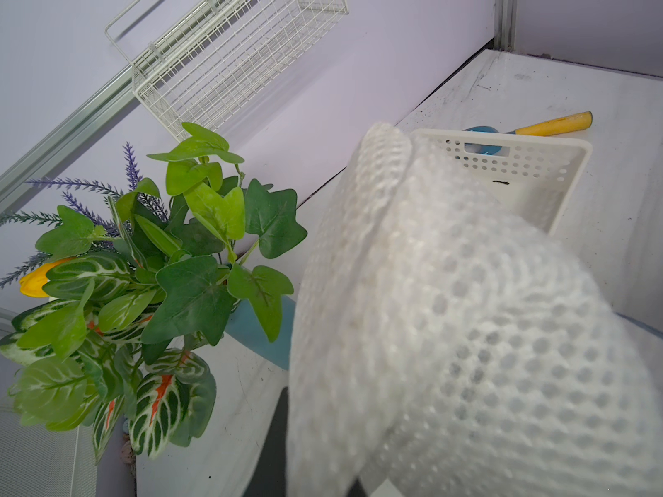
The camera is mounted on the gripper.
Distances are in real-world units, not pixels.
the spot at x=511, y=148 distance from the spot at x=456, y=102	248 mm.
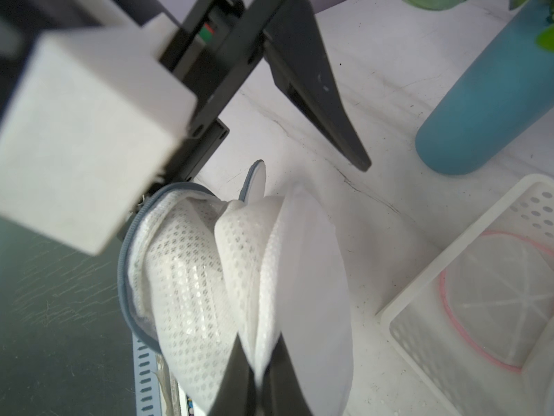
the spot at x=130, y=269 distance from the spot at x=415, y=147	435 mm.
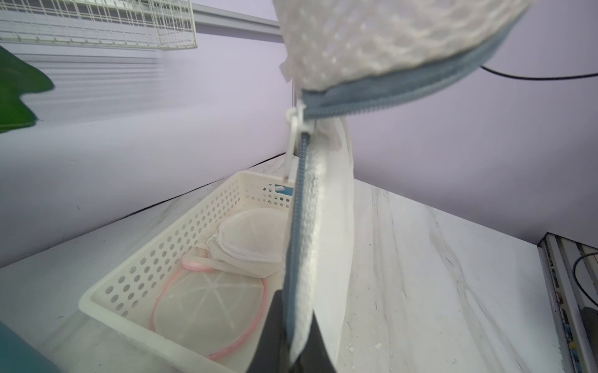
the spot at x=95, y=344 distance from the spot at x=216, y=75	523 mm.
